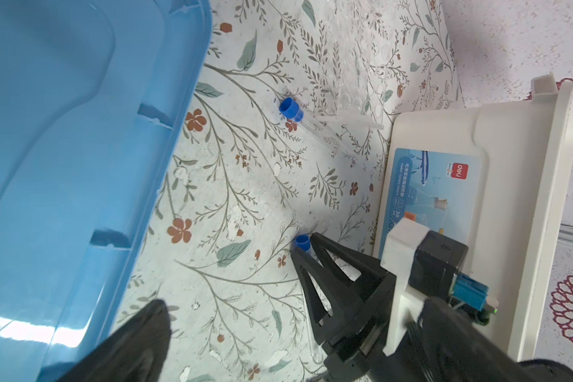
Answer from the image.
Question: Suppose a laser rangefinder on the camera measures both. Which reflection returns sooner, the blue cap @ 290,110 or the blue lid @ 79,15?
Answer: the blue lid

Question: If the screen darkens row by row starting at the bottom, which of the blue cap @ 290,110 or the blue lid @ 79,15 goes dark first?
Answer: the blue cap

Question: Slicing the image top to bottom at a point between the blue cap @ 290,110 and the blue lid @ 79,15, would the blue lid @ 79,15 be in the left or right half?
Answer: left

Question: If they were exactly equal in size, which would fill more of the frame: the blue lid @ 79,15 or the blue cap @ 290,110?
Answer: the blue lid

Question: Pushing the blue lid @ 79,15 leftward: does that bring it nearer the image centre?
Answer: no

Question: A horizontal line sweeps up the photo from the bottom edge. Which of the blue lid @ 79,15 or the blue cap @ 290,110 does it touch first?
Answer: the blue cap

